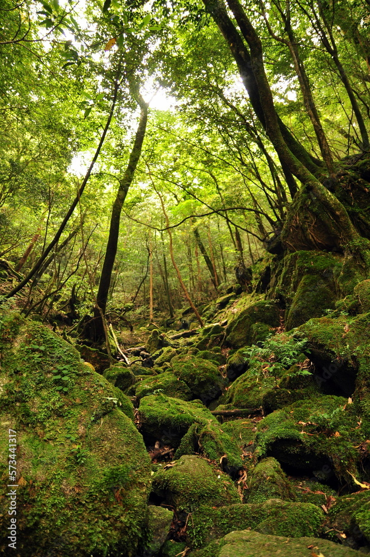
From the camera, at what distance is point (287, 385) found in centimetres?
511

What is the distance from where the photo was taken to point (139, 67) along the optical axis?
695cm

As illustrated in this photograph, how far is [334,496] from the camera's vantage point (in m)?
3.12

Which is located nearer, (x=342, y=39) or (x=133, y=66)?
(x=133, y=66)

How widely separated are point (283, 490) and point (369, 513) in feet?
3.78

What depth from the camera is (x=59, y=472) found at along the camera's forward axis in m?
2.47

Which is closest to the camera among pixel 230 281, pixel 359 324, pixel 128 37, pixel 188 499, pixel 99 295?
pixel 188 499

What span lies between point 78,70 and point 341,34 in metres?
11.2

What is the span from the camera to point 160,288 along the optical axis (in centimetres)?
3044

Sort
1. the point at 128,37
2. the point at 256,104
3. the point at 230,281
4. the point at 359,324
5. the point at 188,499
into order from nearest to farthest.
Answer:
the point at 188,499 < the point at 359,324 < the point at 128,37 < the point at 256,104 < the point at 230,281

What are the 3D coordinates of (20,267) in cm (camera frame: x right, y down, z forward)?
(-766, -51, 1299)

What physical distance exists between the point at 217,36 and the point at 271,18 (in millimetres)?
2171

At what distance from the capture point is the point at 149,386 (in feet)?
22.8

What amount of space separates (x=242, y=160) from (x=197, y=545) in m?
13.0

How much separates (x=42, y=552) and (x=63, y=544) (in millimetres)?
145

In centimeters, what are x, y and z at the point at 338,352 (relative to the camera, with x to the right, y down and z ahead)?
(226, 108, 410)

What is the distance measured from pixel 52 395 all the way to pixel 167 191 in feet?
55.4

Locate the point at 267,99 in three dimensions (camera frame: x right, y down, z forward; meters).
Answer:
(2.52, -5.44, 8.50)

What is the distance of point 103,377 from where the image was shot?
3701 millimetres

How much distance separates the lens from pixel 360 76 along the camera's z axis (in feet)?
37.4

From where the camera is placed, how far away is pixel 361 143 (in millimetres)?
11039

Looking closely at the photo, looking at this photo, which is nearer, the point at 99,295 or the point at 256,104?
the point at 256,104
